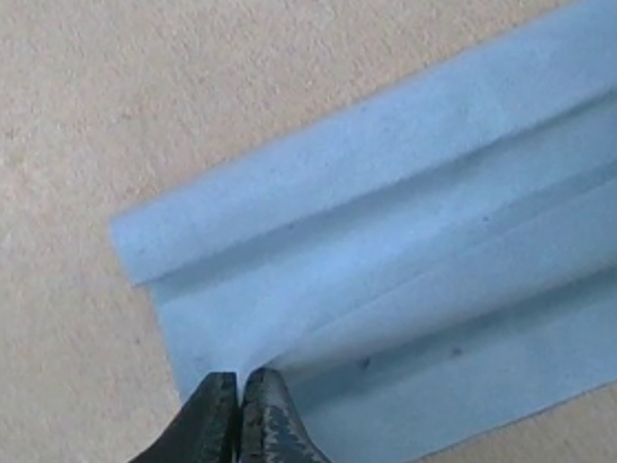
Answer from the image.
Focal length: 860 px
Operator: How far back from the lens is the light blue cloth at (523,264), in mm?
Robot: 158 millimetres
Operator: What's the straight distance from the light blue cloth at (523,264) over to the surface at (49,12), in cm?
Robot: 10.8 centimetres
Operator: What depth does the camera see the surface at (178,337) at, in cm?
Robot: 17.0 centimetres
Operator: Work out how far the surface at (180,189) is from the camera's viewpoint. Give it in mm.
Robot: 171 millimetres
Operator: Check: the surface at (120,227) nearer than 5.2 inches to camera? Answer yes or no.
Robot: no
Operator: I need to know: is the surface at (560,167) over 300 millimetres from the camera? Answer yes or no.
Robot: no
